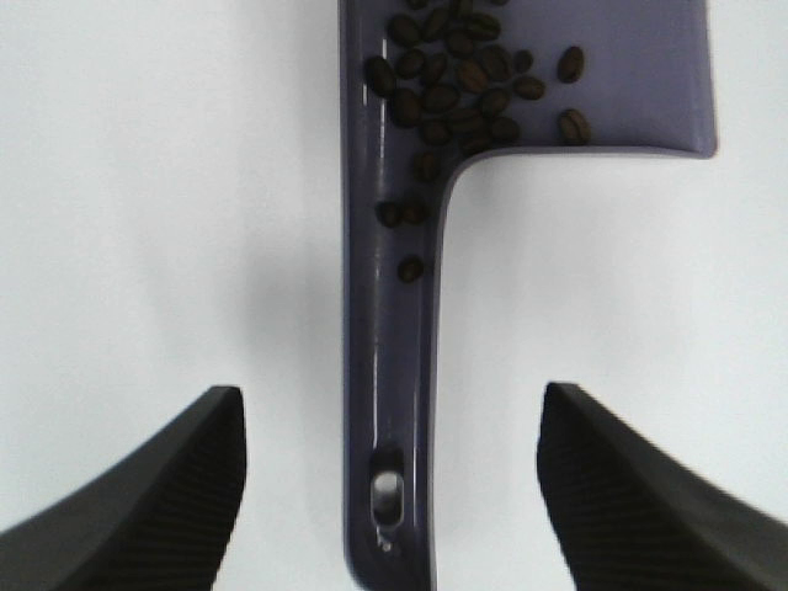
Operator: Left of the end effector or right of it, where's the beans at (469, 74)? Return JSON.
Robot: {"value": "right"}
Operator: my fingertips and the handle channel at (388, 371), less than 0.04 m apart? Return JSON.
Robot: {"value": false}
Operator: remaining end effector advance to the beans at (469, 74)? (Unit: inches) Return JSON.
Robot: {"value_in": 3.8}
